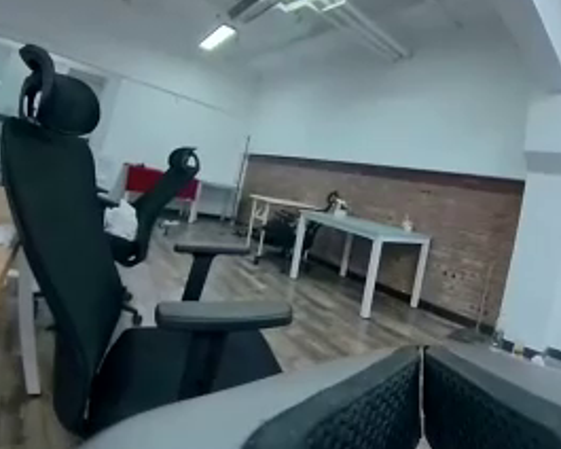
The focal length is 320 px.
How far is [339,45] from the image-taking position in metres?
4.03

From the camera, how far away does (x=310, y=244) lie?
4.00 meters

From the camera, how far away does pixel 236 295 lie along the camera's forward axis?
289.9 centimetres

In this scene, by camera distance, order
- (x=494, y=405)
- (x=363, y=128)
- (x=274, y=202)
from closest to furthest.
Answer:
(x=494, y=405)
(x=363, y=128)
(x=274, y=202)

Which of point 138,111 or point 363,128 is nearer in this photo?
point 363,128

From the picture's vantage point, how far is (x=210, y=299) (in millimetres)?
2689

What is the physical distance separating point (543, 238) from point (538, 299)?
49.5cm

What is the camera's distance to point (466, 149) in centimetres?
257.1

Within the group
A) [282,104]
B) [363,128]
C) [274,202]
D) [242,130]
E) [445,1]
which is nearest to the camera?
[445,1]

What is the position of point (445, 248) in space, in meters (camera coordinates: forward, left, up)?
(2.797, -1.539, -0.268)

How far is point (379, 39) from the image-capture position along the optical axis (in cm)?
310.1

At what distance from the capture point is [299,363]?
189.2 centimetres

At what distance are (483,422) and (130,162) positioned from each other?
640.1 cm

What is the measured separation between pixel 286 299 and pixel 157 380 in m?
2.16

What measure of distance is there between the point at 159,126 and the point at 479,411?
6.42 meters

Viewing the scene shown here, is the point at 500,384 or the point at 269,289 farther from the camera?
the point at 269,289

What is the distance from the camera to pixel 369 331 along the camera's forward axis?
2.40 m

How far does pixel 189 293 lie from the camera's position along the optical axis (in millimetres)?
1161

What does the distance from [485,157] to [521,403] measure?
2.98 meters

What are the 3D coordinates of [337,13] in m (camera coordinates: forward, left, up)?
(2.874, -0.435, 2.130)

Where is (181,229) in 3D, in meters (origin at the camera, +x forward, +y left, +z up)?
(5.135, 1.489, -0.089)

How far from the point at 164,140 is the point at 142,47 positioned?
1.66 meters

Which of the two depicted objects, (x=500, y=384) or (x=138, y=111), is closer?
(x=500, y=384)
